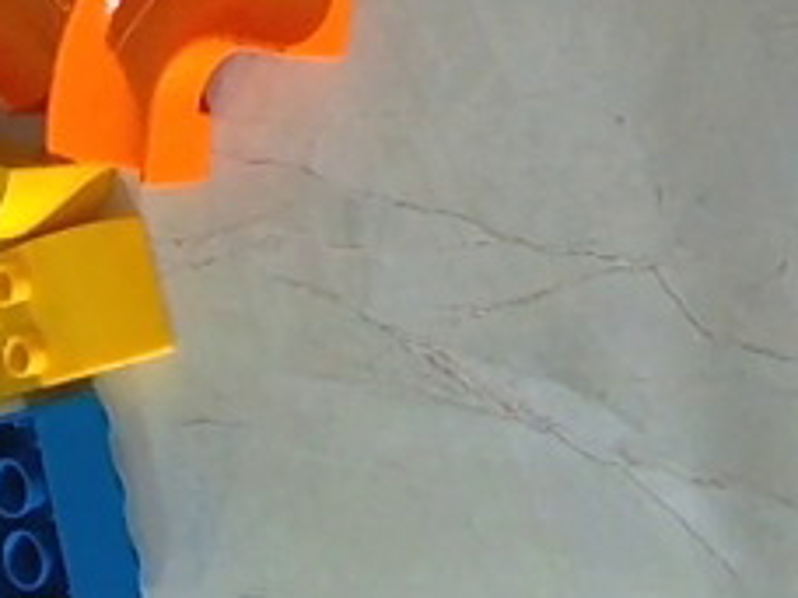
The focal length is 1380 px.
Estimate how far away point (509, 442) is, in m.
0.262
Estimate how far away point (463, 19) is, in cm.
26.7
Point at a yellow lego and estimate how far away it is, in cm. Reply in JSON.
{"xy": [61, 309], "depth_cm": 30.1}
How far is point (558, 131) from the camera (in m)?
0.256
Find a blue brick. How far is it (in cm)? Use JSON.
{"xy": [36, 473], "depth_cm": 30.0}
